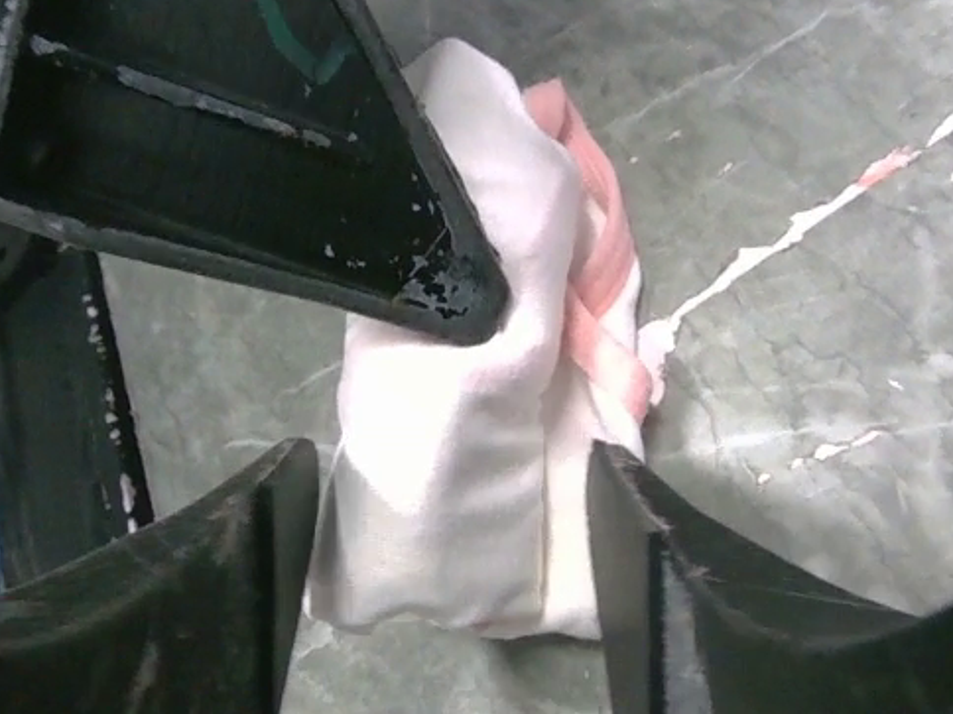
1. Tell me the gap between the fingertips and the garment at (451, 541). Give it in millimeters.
It's 16mm.
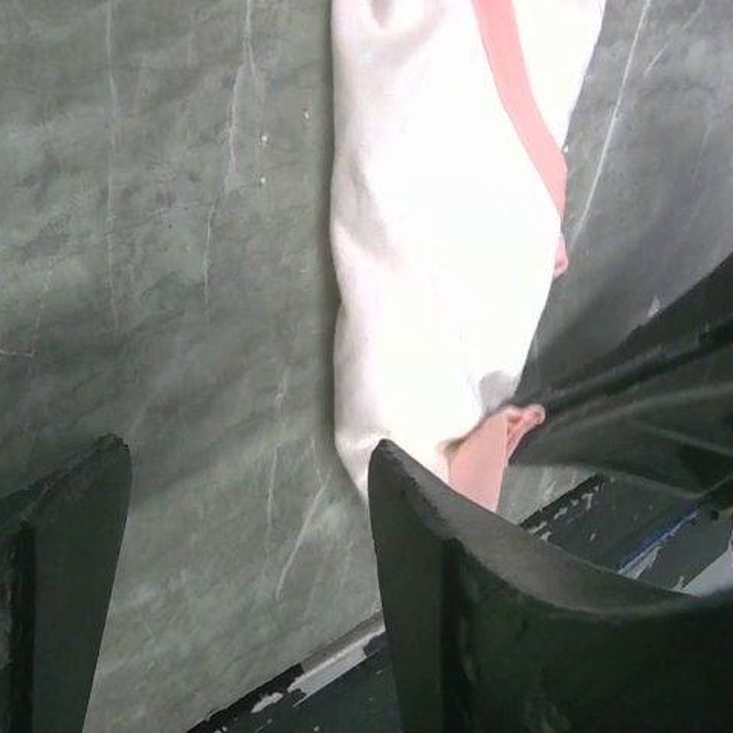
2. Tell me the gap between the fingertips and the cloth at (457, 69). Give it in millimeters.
It's 106mm.
